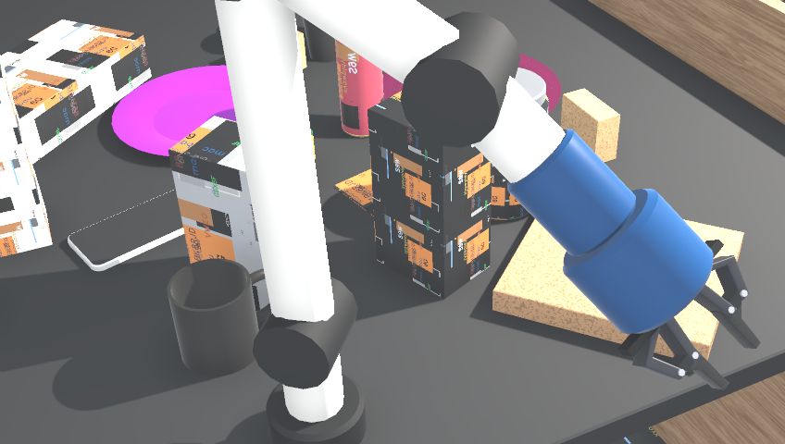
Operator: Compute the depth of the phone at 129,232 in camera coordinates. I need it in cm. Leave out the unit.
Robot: 107.3
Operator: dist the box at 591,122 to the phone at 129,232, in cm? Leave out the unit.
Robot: 52.0
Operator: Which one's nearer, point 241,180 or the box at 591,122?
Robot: point 241,180
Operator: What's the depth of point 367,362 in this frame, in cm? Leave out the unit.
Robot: 91.2
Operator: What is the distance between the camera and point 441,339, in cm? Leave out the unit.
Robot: 93.2
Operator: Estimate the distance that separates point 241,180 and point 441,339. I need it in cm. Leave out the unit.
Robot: 23.3
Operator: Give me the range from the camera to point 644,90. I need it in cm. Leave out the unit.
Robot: 129.4
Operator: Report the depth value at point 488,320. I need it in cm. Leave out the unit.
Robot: 95.0
